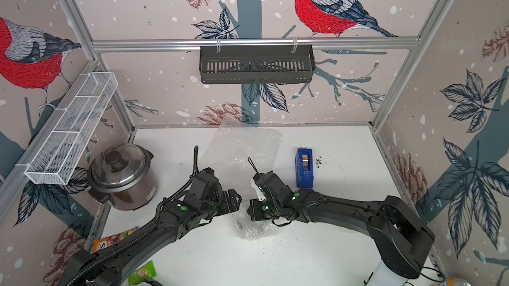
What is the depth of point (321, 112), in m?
1.23
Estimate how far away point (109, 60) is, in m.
1.01
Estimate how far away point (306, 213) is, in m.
0.62
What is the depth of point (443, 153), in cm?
83.0
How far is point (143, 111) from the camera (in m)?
1.22
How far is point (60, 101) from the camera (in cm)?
81.0
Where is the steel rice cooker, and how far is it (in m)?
(122, 175), 0.866 m
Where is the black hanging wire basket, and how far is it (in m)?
(231, 66), 1.083 m
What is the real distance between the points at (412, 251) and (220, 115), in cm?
93.8
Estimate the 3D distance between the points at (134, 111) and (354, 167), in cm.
102.3
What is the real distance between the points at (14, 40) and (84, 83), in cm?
23.5
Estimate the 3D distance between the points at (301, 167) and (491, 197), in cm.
54.4
